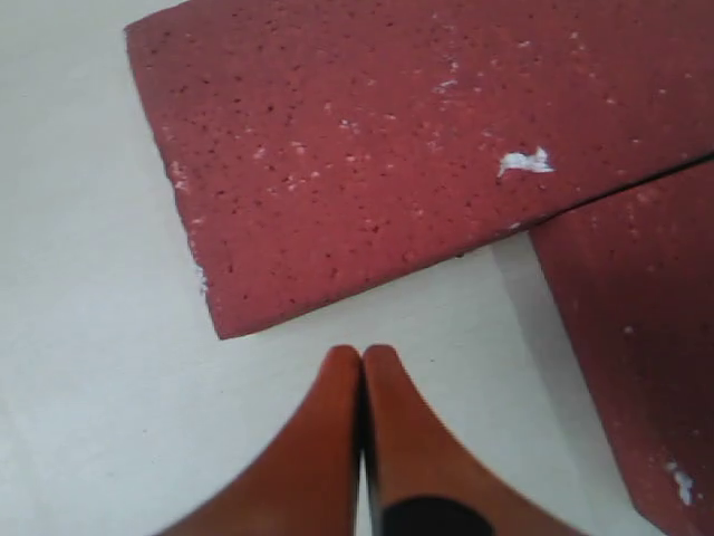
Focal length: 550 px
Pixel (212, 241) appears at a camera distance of 7.3 inches.
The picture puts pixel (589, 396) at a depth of 8.8 inches.
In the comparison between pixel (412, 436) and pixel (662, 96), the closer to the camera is pixel (412, 436).
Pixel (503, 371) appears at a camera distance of 8.9 inches.
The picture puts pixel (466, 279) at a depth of 9.1 inches.
